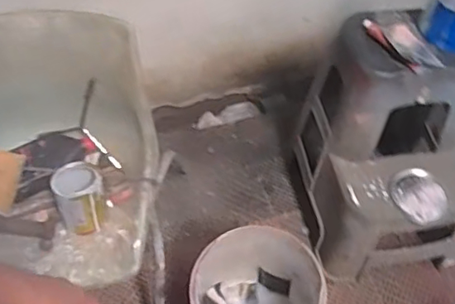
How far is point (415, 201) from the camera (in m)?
1.41
